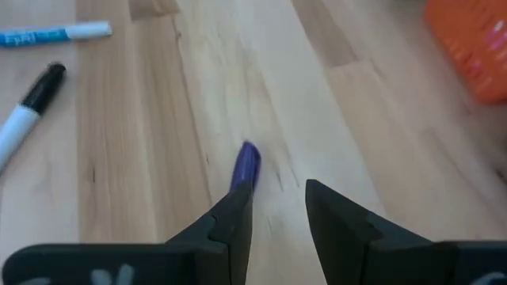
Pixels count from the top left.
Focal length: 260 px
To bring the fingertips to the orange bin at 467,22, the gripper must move 5.1 in right, 2.8 in up and 3.5 in forward.
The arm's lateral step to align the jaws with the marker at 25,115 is 6.2 in left.
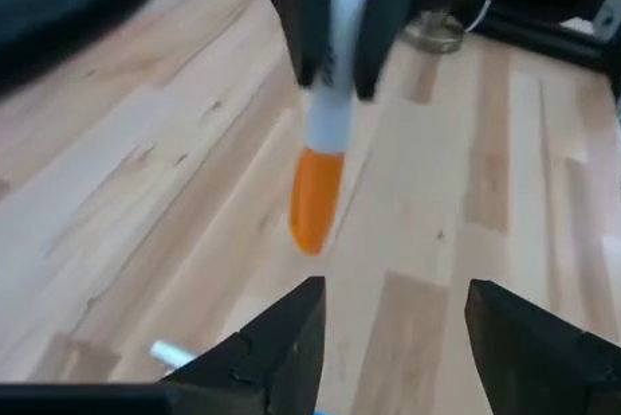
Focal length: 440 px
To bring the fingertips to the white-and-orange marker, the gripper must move 0.7 in left, 2.0 in up and 0.7 in forward.
